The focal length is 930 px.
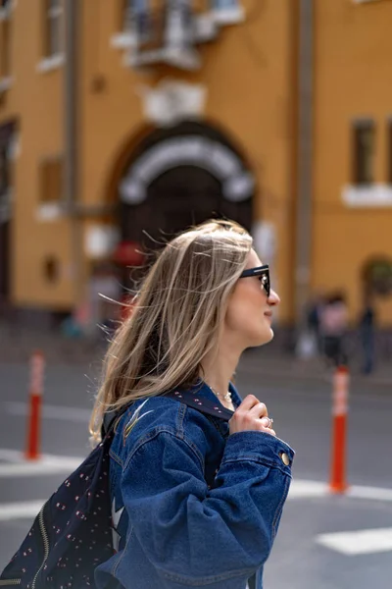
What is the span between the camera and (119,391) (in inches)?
89.9

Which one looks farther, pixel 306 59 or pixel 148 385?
pixel 306 59

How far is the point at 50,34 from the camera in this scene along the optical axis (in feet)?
82.8

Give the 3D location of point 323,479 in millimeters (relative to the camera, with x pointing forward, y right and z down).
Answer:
(7348, 1008, 1457)

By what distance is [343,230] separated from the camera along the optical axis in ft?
63.3

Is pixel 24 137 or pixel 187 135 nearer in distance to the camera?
pixel 187 135

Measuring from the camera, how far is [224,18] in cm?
2056

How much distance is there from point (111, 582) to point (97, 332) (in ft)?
64.2

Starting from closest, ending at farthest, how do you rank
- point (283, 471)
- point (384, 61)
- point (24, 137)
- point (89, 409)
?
point (283, 471), point (89, 409), point (384, 61), point (24, 137)

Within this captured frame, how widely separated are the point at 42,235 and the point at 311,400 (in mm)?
14564

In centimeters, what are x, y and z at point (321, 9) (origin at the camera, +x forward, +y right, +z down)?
(1909, 258, -583)

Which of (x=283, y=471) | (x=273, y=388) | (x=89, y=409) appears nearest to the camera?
(x=283, y=471)

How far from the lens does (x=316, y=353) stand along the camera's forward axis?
1812cm

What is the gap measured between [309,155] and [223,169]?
254cm

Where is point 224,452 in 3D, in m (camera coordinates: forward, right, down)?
(2.01, 0.06, 0.34)

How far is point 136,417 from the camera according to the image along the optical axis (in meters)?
2.04

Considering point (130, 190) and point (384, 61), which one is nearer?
point (384, 61)

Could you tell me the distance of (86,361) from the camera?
1861cm

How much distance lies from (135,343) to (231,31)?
19.3 m

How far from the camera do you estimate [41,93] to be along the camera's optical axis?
25641 millimetres

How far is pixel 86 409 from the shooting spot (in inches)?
445

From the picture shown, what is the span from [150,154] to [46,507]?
21.0 m

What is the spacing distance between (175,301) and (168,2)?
19686 mm
